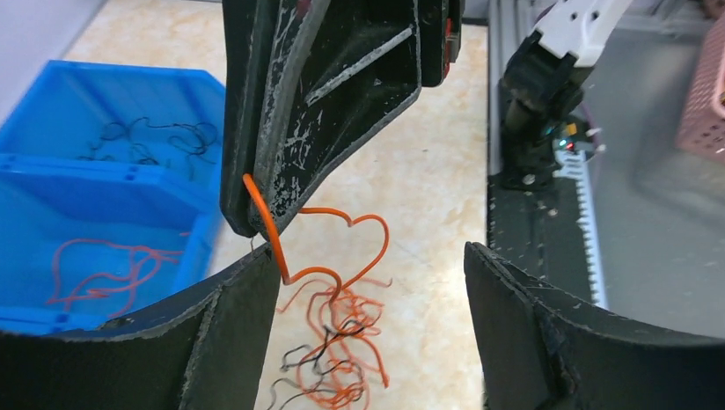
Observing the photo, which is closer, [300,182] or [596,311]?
[596,311]

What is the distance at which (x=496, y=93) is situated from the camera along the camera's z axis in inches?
22.54

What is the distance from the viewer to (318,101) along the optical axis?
0.11m

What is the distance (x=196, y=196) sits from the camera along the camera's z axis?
1.384 feet

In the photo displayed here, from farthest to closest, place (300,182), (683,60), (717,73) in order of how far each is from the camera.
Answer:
(683,60)
(717,73)
(300,182)

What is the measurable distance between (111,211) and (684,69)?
861mm

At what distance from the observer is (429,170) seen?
51.8 centimetres

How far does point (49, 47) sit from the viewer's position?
0.65 m

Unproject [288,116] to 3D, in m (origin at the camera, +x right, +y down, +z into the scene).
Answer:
(-0.018, -0.022, 0.094)

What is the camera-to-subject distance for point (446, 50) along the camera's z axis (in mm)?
131

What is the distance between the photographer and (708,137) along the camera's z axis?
479 millimetres

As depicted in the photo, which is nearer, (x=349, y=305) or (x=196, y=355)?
(x=196, y=355)

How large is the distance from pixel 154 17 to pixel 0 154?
40.4cm

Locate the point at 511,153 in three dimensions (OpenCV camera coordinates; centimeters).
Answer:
(20.3, -7.0, 51.1)

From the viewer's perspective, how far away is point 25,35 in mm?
616

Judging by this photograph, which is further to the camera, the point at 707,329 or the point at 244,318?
the point at 707,329

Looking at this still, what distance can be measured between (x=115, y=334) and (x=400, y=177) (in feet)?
1.52

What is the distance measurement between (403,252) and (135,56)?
560 mm

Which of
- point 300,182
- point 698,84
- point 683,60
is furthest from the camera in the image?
point 683,60

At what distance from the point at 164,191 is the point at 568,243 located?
0.46m

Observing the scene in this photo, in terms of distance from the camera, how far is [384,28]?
0.12 m

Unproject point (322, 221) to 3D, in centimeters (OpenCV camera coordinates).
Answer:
(-5.1, 2.1, 48.6)

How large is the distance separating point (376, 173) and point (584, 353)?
18.12 inches
